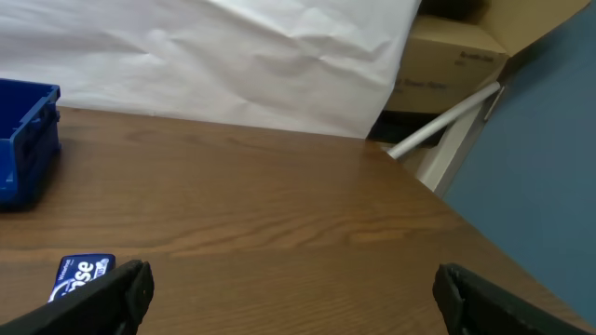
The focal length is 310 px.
(1) Is the tray @ <23, 140> leftwards compared to the claw?
Solution: Yes.
(2) tcp to the tray @ <23, 140> along the approach axis, how far
Use centimeters. Round it. Spell it out.
Solution: Nineteen centimetres.
